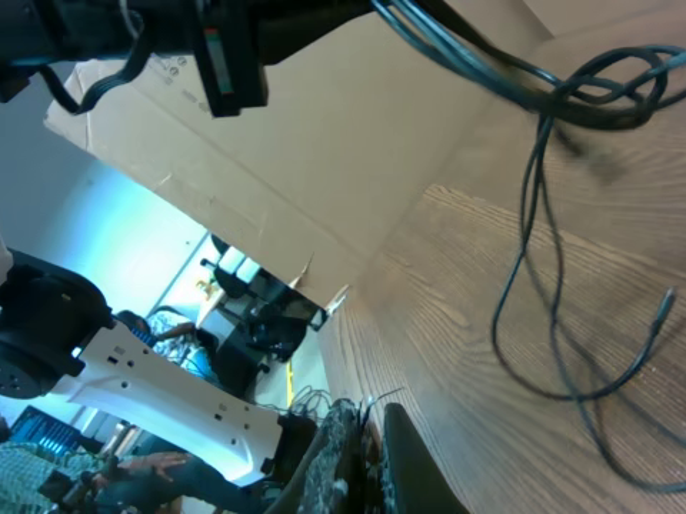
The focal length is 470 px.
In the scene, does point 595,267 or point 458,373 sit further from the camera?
point 458,373

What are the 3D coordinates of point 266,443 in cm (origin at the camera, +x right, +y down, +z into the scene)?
(-7.4, 18.2, 45.9)

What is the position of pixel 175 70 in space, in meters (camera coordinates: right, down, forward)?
(-0.316, -0.354, 0.901)

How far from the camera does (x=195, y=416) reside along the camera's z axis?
434 mm

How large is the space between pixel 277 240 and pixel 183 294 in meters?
3.189

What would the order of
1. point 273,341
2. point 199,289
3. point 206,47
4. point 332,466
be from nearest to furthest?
point 332,466 → point 206,47 → point 273,341 → point 199,289

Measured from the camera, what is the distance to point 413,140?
39.53 inches

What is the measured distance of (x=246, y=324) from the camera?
12.074 ft

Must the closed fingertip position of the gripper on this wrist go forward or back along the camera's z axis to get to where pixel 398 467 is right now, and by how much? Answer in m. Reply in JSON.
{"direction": "back", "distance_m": 0.029}

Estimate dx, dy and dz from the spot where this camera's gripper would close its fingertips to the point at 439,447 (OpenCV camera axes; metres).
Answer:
(0.101, 0.179, 0.418)

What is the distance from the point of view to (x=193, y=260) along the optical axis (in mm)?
3879

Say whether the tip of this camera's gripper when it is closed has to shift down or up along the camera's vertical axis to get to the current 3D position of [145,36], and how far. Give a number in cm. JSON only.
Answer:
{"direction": "up", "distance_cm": 13.1}

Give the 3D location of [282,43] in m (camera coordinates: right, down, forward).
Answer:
(-0.027, -0.095, 0.207)

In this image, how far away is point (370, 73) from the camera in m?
0.953

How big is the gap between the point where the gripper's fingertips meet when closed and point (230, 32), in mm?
174

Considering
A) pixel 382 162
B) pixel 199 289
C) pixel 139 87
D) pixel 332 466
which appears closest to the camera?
pixel 332 466

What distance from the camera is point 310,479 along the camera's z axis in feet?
0.210

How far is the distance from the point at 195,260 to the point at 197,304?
385 mm

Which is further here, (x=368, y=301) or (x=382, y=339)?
(x=368, y=301)

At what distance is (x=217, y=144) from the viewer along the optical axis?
3.092 ft

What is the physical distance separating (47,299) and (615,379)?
1.561 ft

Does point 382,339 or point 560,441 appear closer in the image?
point 560,441

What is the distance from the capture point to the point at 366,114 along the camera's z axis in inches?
38.35

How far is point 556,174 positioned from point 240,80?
1.758ft

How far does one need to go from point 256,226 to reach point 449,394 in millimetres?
587

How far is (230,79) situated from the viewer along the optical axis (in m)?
0.213

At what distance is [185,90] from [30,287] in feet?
2.044
